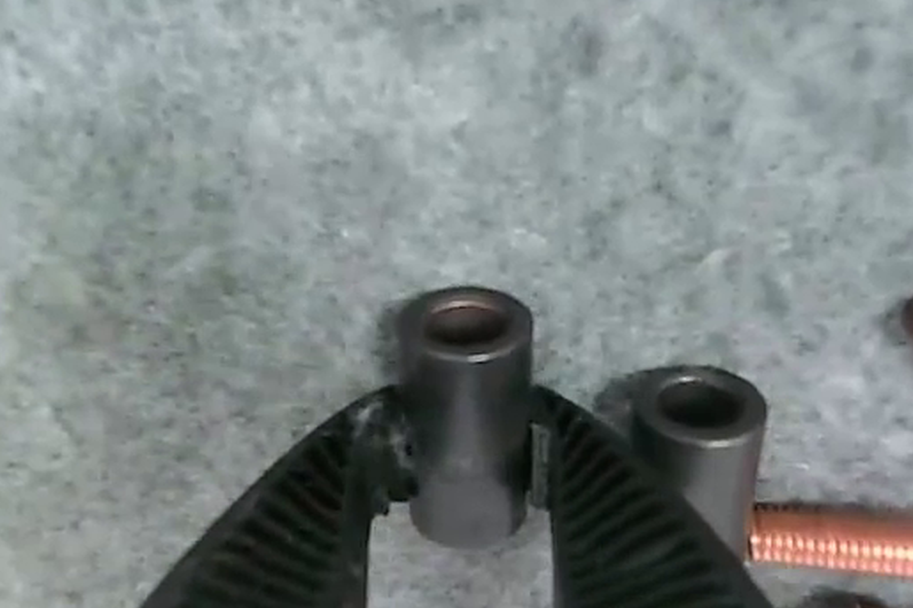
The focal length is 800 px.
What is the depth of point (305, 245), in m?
0.109
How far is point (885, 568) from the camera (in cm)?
11.9
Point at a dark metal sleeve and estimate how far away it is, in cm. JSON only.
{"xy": [465, 369], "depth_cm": 9.6}
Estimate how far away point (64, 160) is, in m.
0.105
